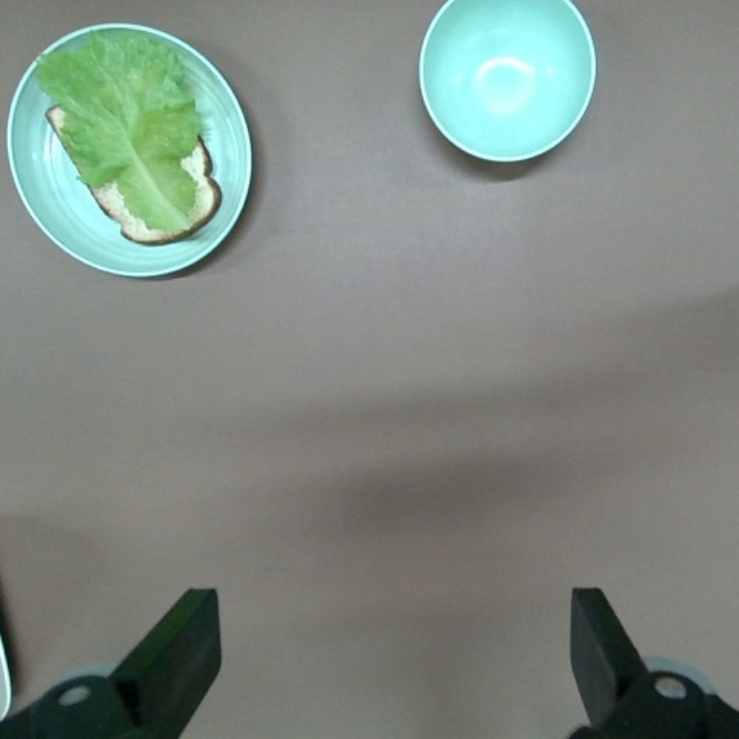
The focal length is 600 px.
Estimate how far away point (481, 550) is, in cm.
57.7
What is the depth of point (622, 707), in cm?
10.2
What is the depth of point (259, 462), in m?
0.559
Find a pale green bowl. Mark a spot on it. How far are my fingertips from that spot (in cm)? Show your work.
Where the fingertips would meet: at (396, 601), depth ≈ 16.4 cm
Pale green bowl: at (507, 65), depth ≈ 49.5 cm
Ahead = object depth - fingertip depth = 49.5 - 16.4 = 33.1 cm
Right of the fingertips ≈ 7.1 cm
Down from the fingertips ≈ -32.2 cm
Distance = √(ahead² + right² + down²) = √(33.1² + 7.1² + (-32.2)²) = 46.7 cm
